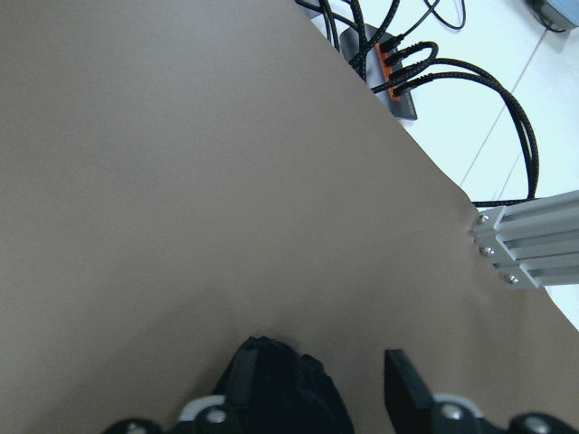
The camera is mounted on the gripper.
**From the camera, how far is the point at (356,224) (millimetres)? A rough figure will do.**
281 mm

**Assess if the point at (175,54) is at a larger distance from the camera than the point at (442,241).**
no

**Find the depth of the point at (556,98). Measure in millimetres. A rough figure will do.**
551 mm

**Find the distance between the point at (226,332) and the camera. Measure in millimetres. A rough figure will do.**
223 mm

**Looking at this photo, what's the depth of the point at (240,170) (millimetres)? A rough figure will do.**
252 mm

